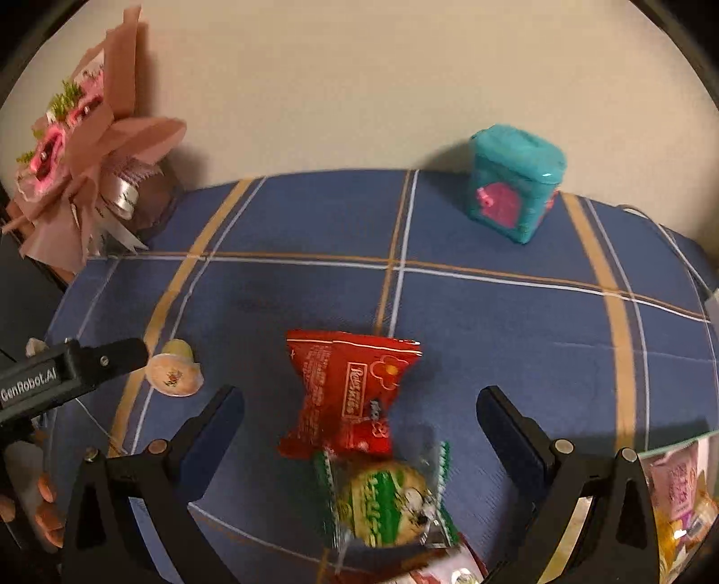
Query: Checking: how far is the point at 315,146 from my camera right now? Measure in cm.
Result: 29.2 centimeters
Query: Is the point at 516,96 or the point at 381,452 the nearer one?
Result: The point at 381,452
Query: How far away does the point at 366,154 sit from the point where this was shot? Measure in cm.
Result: 29.2 centimeters
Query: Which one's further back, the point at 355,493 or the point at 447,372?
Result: The point at 447,372
